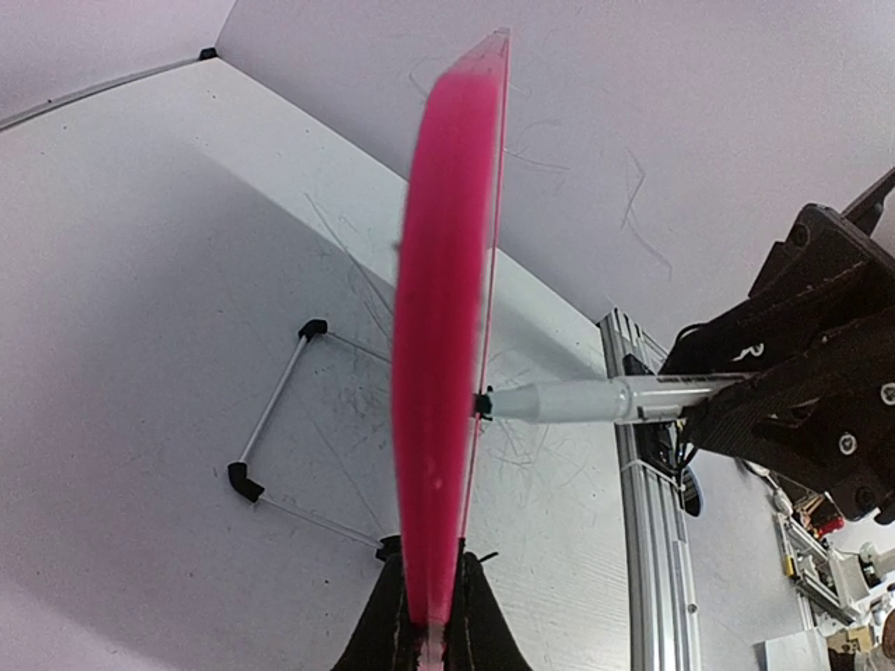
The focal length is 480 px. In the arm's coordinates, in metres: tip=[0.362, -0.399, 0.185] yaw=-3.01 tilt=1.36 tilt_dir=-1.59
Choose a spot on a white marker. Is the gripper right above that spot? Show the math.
White marker: pixel (629, 399)
Going straight down, the gripper lands at: (244, 652)
Offset right in the picture ≈ 0.013 m
Offset up in the picture ≈ 0.020 m
Picture right, in the arm's axes = (cos(yaw), sin(yaw)) = (cos(-3.01), sin(-3.01)) = (-0.991, -0.131)
Picture up, in the arm's axes = (-sin(yaw), cos(yaw)) = (0.131, -0.991)
Move = offset right * picture right + offset up * picture up = 0.013 * (-0.991, -0.131) + 0.020 * (0.131, -0.991) = (-0.010, -0.022) m
Target = tip + move = (0.362, -0.399) + (-0.010, -0.022) = (0.352, -0.421) m
Length of the move = sqrt((-0.010)^2 + (-0.022)^2) = 0.024 m
Lined up (within 0.02 m)? 0.024 >= 0.02, so no
